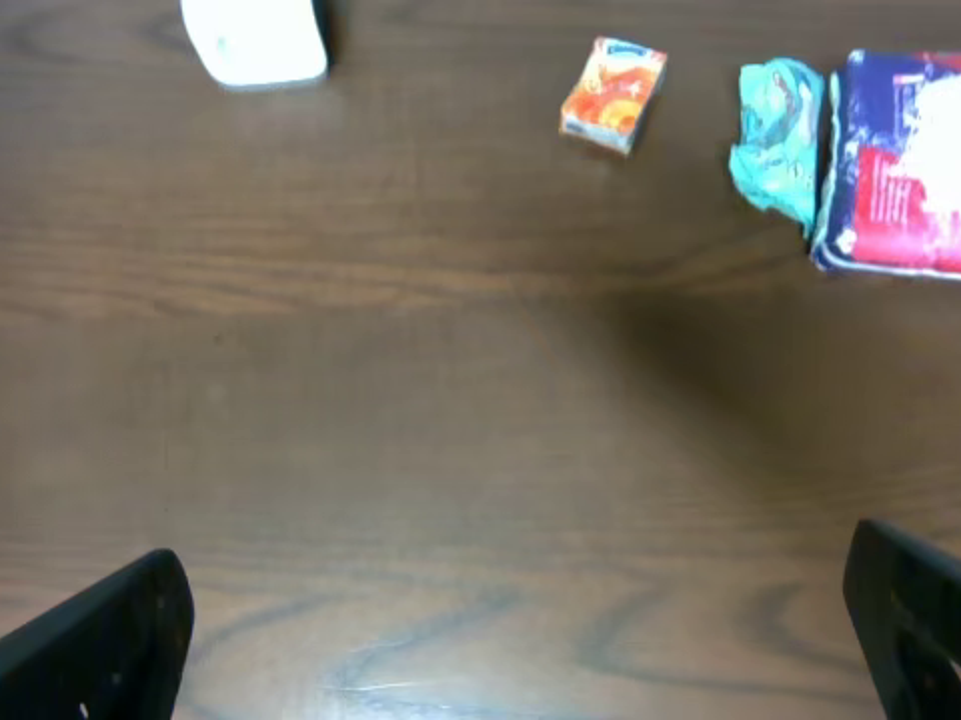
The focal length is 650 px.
A box must be placed so both the small orange packet @ (x=601, y=111) and the pale teal packet @ (x=779, y=87) are to its right in the image. Which one should it sit just beside, the small orange packet @ (x=601, y=111) or the pale teal packet @ (x=779, y=87)?
The small orange packet.

Which way should the camera pan to push the pale teal packet @ (x=779, y=87) further from the centre of the view, right or left?
Left.

